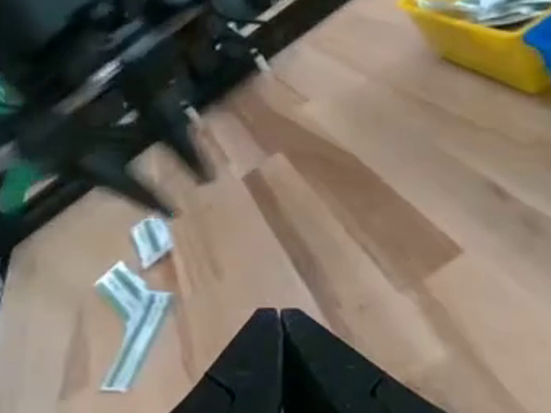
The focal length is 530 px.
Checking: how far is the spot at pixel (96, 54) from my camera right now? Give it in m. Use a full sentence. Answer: The depth of the spot at pixel (96, 54) is 0.265 metres.
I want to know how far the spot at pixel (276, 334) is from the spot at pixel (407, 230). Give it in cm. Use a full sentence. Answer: The Euclidean distance from the spot at pixel (276, 334) to the spot at pixel (407, 230) measures 26.3 centimetres.
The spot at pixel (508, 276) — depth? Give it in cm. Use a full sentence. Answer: In camera coordinates, the spot at pixel (508, 276) has a depth of 27.8 centimetres.
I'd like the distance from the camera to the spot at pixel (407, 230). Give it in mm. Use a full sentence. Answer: In camera coordinates, the spot at pixel (407, 230) has a depth of 339 millimetres.
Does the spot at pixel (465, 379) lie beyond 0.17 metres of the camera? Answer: Yep.
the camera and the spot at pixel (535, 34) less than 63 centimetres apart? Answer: Yep.
